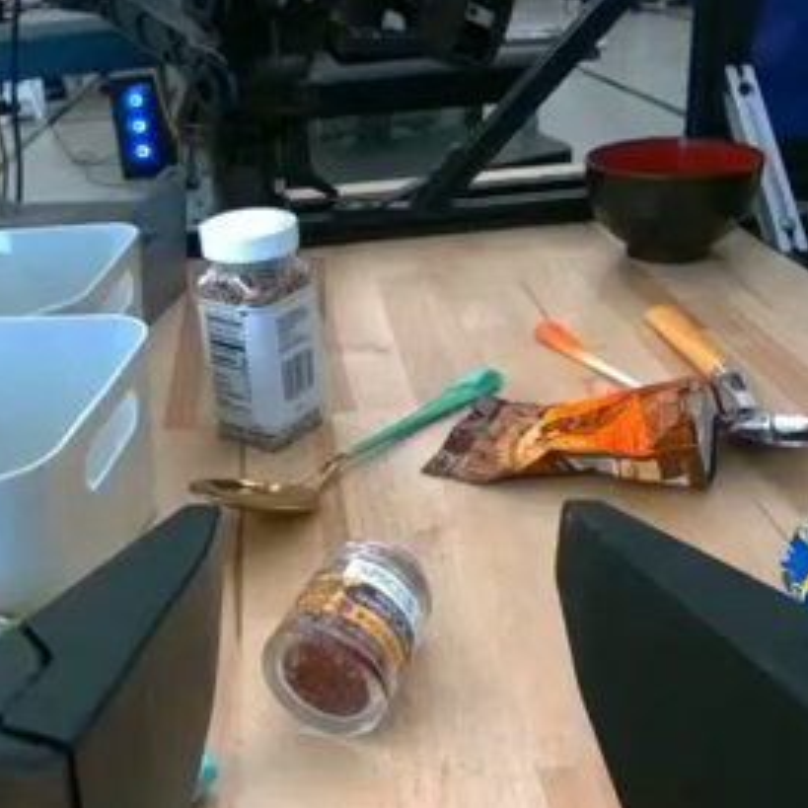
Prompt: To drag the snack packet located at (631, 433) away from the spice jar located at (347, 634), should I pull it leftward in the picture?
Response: No.

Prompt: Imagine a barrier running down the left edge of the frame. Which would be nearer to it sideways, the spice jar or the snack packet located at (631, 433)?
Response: The spice jar.

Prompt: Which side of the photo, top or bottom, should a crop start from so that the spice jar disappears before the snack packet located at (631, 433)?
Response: Bottom.

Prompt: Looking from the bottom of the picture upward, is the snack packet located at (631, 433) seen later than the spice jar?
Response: Yes.

